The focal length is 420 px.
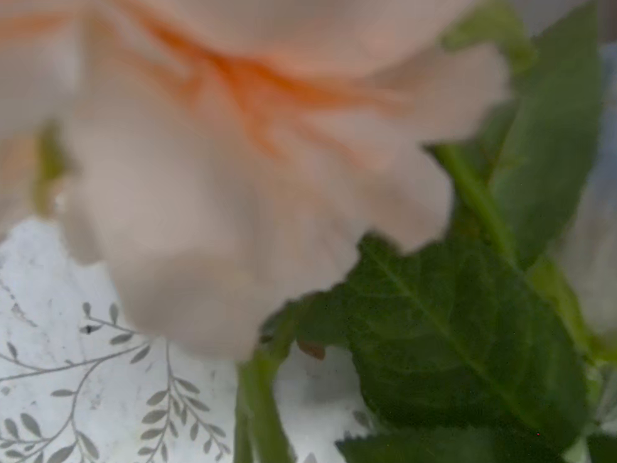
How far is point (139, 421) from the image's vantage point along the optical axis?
113 mm

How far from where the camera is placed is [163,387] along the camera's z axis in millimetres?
113

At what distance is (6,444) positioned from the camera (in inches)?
4.51

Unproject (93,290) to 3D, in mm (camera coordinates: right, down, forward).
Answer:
(-58, 15, 114)

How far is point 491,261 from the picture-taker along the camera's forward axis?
0.261 ft

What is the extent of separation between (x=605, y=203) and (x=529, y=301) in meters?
0.020

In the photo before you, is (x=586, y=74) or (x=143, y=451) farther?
(x=143, y=451)

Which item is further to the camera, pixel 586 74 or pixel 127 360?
pixel 127 360

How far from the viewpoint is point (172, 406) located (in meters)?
0.113

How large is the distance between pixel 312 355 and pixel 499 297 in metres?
0.052

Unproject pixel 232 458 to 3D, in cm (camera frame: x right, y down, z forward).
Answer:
(-2.1, 5.9, 11.2)

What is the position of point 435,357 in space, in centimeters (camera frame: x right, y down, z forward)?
(2.6, 2.4, 8.5)

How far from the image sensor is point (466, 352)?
8.1 cm

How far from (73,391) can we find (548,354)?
4.60 inches

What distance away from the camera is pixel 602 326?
7.8cm

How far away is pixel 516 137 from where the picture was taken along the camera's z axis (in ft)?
0.270

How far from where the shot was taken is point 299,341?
0.368ft

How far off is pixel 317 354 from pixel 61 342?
0.230 ft

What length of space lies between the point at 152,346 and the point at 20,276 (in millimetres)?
40
